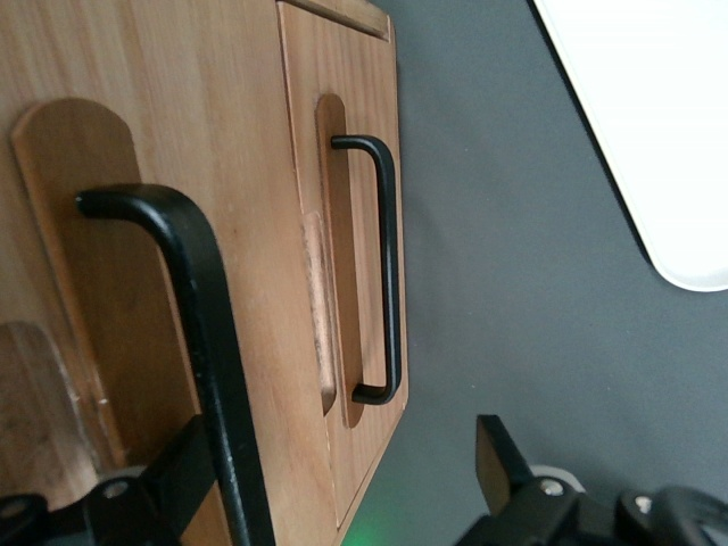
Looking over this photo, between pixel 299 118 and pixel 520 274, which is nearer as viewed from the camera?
pixel 299 118

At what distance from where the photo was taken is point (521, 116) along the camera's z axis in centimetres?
32.2

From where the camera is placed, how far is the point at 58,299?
109mm

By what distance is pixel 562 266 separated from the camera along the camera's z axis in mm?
348

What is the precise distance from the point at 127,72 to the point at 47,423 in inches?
3.87

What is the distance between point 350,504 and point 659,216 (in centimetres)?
30.1

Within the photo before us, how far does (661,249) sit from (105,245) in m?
0.345

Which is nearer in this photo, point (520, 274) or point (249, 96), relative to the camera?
point (249, 96)

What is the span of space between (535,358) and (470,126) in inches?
8.07

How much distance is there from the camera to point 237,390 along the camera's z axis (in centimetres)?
12.2

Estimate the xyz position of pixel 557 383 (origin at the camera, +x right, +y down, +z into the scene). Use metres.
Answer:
(0.166, 0.097, 0.383)

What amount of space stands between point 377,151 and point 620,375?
0.920 feet

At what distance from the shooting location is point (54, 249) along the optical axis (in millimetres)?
106

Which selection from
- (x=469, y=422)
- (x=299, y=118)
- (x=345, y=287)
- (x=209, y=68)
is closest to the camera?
(x=209, y=68)

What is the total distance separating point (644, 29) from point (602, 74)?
3.3 centimetres

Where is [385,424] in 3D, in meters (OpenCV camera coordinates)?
(0.013, 0.129, 0.371)

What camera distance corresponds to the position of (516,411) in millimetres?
407

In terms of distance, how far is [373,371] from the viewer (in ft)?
1.092

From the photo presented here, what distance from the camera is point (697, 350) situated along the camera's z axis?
1.088ft

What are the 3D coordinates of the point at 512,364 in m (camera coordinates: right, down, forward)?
(0.129, 0.082, 0.393)

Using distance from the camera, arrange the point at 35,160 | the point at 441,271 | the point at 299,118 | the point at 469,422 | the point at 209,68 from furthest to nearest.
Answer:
1. the point at 469,422
2. the point at 441,271
3. the point at 299,118
4. the point at 209,68
5. the point at 35,160

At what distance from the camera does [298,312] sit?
8.79 inches
